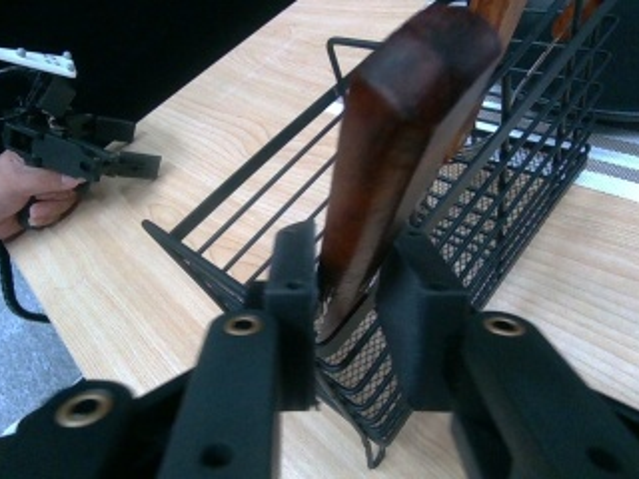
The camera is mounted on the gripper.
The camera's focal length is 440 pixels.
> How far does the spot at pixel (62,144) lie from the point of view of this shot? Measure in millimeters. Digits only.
358
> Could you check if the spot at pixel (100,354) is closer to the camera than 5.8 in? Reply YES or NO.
NO
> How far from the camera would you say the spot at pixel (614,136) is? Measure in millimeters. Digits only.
294
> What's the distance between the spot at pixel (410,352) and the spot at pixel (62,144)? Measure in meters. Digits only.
0.377
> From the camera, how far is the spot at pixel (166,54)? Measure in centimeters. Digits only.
109.6
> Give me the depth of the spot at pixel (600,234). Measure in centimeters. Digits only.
25.4
